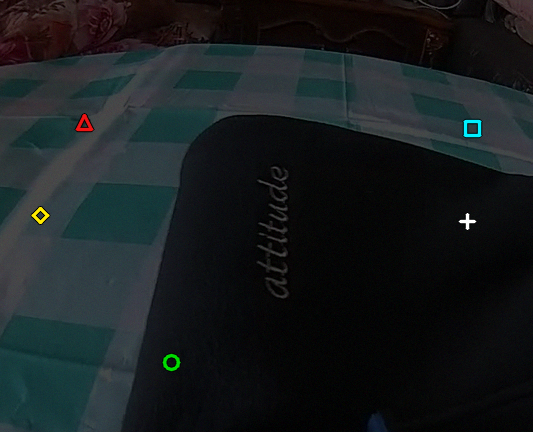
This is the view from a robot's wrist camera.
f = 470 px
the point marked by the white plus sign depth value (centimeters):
19.5
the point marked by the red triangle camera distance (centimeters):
37.7
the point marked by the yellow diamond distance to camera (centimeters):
26.5
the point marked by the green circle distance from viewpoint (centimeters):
13.7
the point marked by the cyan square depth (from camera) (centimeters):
40.2
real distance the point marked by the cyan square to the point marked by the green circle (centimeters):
36.8
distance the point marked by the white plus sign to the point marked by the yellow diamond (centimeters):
23.8
